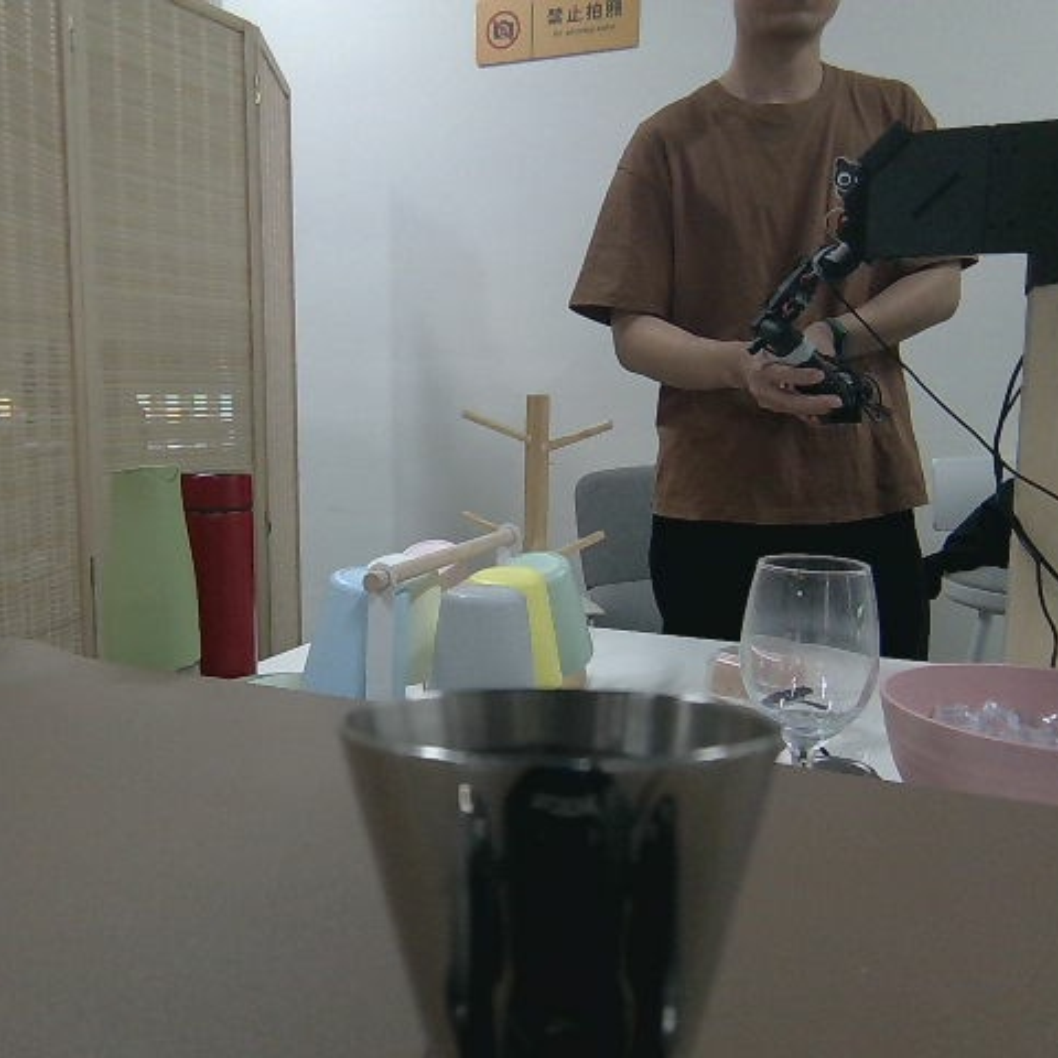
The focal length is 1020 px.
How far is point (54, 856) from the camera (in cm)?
41.5
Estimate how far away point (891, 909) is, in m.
0.376
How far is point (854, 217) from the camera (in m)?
1.054
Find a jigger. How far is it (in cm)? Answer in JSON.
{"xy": [560, 836], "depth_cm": 18.8}
